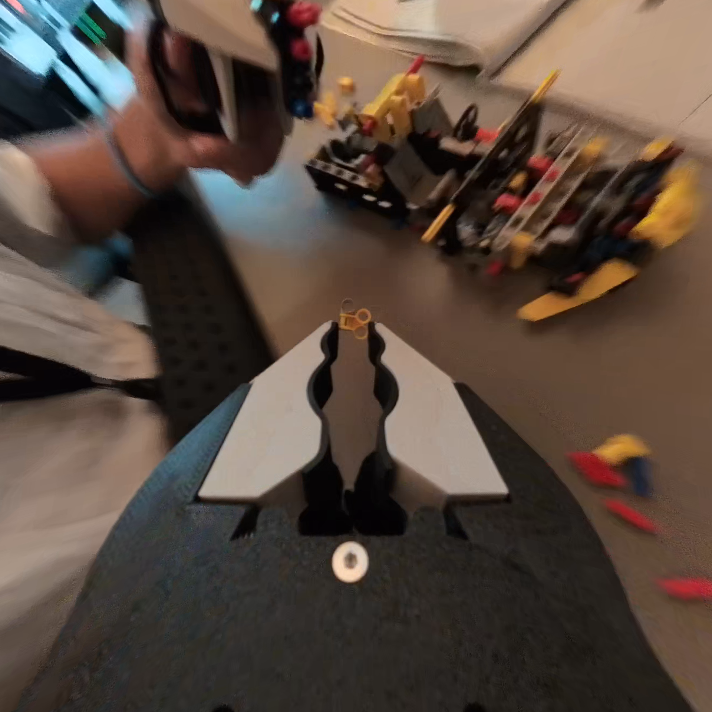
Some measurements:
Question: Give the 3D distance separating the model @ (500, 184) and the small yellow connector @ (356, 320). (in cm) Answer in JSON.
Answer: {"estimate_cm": 12.1}

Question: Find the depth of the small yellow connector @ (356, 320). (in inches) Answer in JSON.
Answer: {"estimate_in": 5.8}

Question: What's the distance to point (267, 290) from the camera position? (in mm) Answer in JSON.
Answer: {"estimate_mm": 259}

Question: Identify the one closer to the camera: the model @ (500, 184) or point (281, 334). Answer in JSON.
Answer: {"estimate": "model @ (500, 184)"}

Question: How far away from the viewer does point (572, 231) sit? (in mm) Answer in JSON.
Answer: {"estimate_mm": 150}

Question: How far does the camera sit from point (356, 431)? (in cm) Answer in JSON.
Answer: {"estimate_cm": 19.1}

